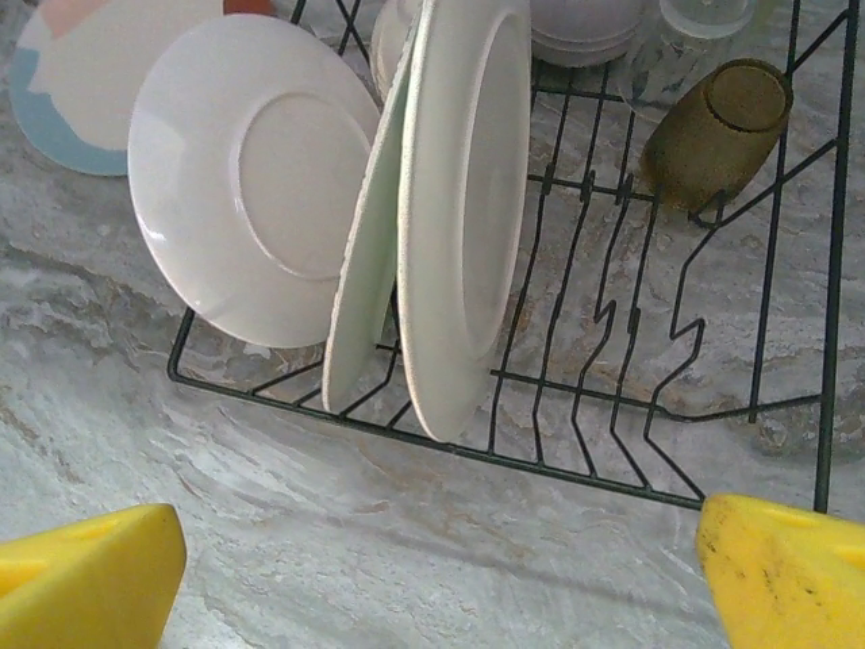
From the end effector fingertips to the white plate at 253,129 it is 25.7 centimeters.
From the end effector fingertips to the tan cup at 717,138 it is 30.6 centimeters.
